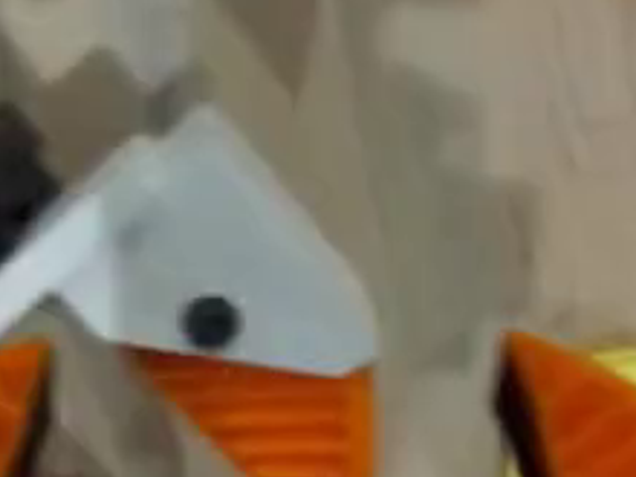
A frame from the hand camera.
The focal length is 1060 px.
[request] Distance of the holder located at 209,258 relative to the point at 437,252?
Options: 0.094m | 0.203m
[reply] 0.203m
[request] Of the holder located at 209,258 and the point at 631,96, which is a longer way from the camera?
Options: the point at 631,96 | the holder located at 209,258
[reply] the point at 631,96
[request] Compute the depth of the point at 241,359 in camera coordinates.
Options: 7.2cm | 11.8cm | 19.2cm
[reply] 19.2cm
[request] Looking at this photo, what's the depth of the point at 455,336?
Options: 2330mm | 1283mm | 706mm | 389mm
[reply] 389mm
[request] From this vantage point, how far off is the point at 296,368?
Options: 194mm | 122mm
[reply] 194mm
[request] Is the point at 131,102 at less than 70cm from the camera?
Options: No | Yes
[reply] Yes
